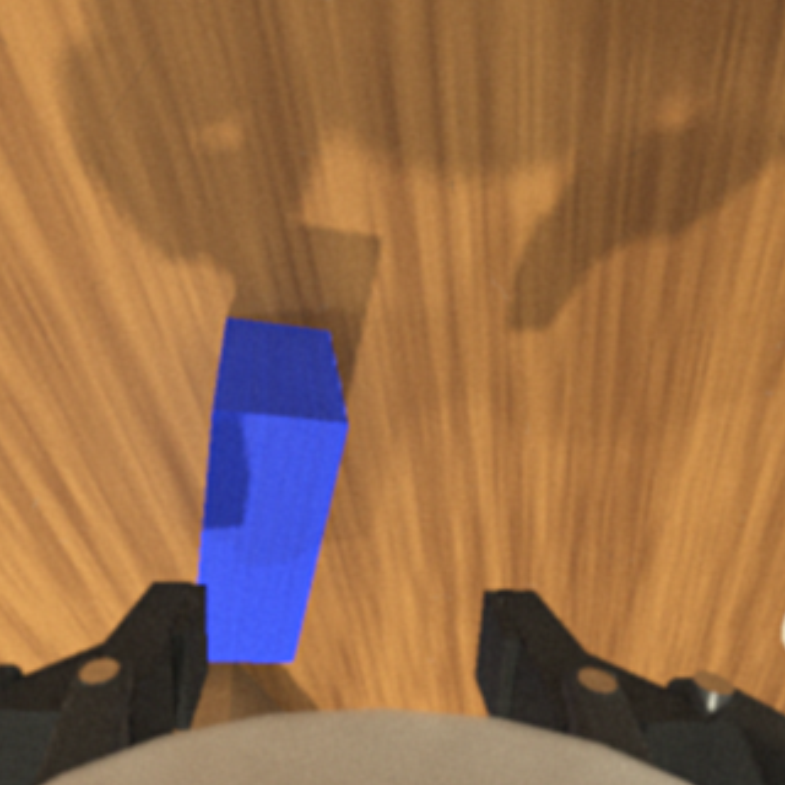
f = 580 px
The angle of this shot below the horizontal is 57°.
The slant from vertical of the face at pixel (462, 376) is 90°.
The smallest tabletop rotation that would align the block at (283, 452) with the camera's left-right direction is 76°.
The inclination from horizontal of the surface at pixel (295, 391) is 90°.
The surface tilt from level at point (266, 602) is 0°.
